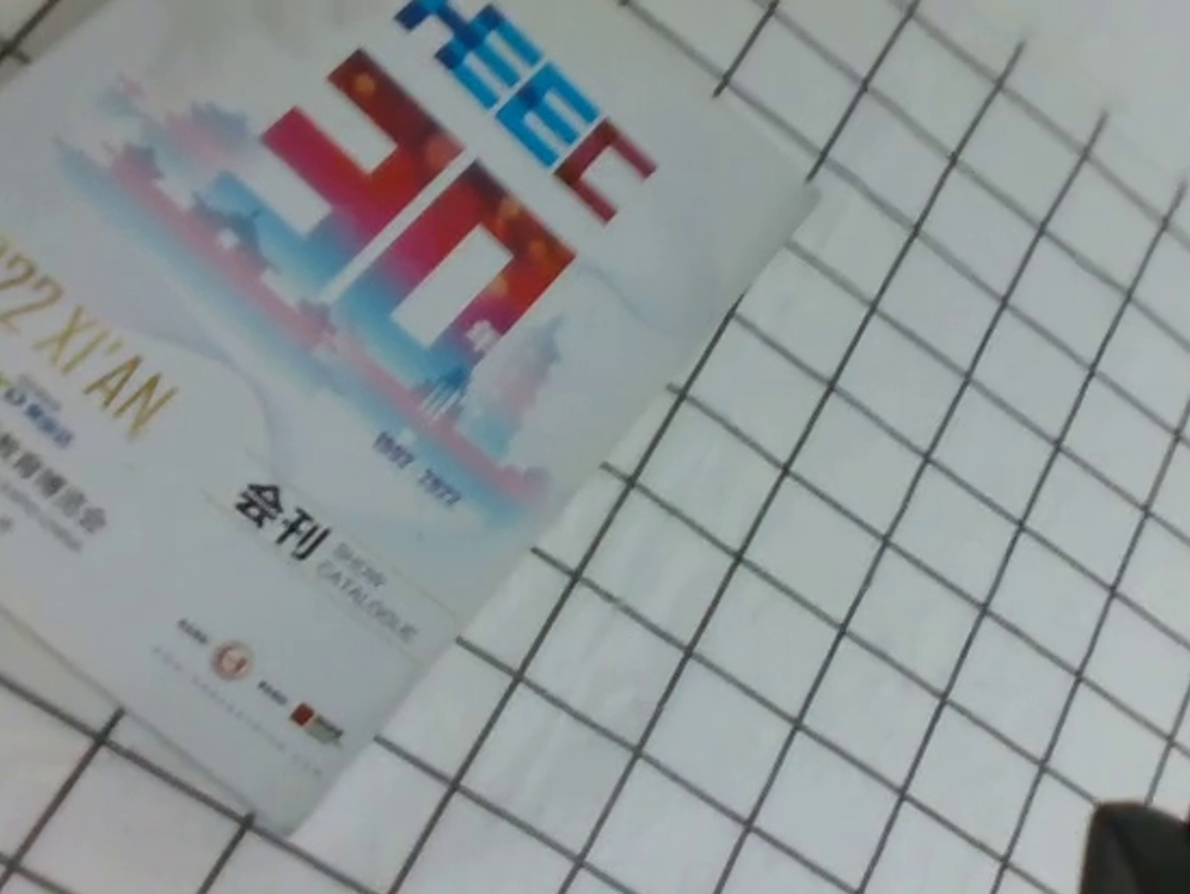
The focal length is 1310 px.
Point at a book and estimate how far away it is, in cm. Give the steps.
Position in the image: (336, 369)
Opposite edges: (25, 69), (554, 516)
Apparent size = sqrt((554 - 25)^2 + (516 - 69)^2) = 693 px
Real size ≈ 21.7 cm
Distance = focal length * real size / apparent size = 1310 * 21.7 / 693 = 41.0 cm
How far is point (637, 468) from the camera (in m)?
0.474
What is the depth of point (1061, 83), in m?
0.588
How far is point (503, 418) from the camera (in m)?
0.449
